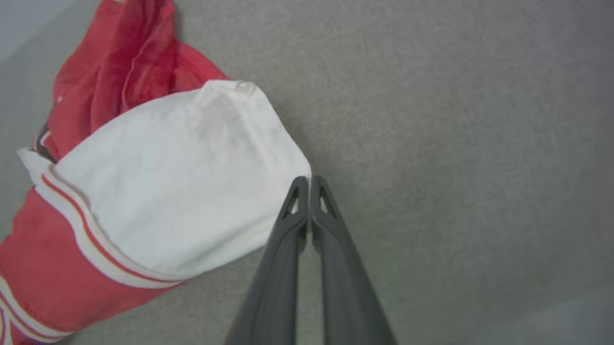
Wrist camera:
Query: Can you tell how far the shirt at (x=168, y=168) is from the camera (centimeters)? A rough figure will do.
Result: 15 cm
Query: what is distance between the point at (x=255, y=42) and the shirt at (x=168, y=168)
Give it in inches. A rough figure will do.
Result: 4 in
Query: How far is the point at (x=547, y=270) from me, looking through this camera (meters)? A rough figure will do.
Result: 0.12 m
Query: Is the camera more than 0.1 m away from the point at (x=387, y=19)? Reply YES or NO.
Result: YES
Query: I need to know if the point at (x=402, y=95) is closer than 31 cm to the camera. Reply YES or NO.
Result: YES
